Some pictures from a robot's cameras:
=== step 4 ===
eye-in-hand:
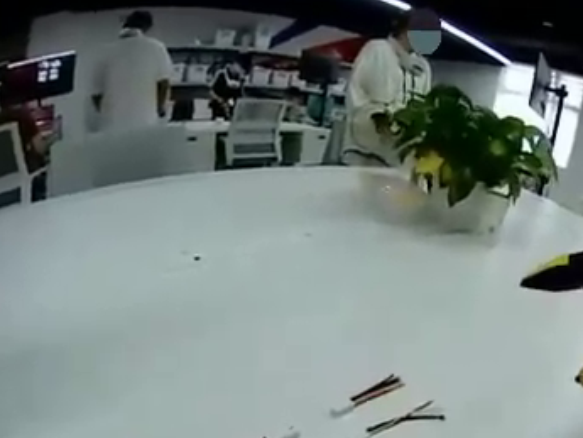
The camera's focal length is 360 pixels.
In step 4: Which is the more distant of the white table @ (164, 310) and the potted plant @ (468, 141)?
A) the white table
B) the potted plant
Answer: B
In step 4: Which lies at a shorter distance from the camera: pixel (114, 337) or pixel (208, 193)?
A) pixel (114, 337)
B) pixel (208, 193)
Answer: A
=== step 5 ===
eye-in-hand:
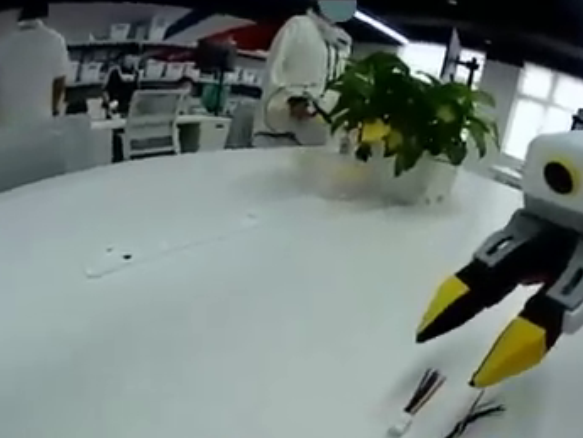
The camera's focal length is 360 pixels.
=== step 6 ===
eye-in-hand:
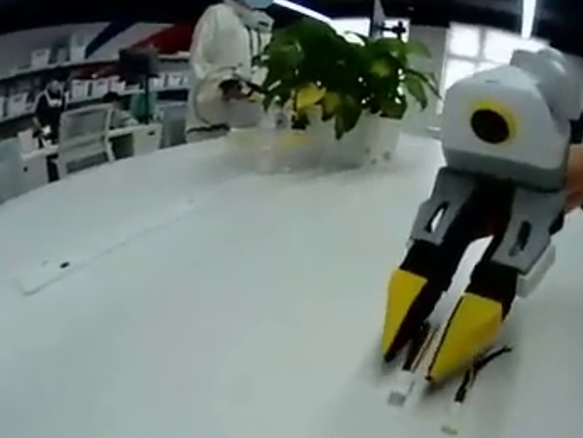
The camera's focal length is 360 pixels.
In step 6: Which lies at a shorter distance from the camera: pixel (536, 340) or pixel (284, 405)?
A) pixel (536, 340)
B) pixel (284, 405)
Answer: B
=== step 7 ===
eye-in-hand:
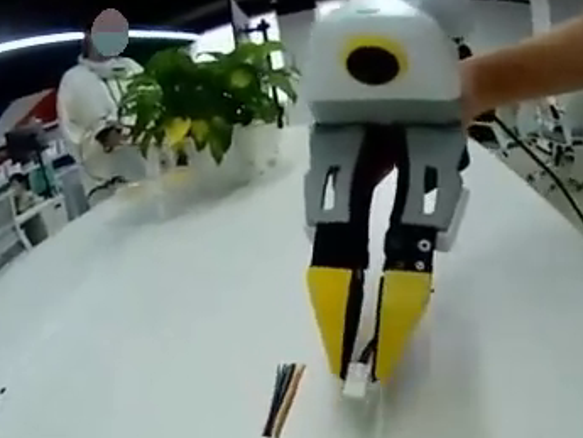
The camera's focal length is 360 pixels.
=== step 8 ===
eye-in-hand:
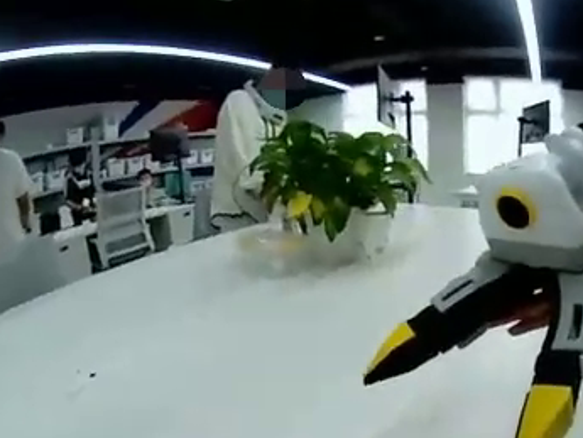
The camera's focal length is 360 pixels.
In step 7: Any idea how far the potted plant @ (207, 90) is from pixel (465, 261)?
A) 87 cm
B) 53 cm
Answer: B
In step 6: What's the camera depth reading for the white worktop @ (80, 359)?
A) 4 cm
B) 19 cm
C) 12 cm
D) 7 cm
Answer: B
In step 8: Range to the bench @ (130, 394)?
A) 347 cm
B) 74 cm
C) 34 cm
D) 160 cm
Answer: C
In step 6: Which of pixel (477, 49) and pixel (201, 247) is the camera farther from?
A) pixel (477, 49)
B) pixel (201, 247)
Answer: A
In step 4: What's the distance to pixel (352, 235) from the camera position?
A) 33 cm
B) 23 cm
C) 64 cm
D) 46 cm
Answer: C
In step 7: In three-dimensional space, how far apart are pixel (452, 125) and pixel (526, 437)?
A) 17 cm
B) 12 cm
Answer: A
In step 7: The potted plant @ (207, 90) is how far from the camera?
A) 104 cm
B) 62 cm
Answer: B
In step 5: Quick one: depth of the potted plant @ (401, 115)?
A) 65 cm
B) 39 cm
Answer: A
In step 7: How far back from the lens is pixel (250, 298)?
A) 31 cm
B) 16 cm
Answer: A
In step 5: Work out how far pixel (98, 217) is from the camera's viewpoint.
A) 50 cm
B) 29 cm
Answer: A
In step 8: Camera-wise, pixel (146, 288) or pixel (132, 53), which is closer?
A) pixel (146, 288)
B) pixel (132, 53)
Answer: A
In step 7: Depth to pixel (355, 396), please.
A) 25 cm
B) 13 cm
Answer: B
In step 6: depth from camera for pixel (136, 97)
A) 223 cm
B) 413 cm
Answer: B
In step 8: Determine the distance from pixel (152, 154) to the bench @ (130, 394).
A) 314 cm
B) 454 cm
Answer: B
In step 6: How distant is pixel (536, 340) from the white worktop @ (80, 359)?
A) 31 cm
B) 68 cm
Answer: A
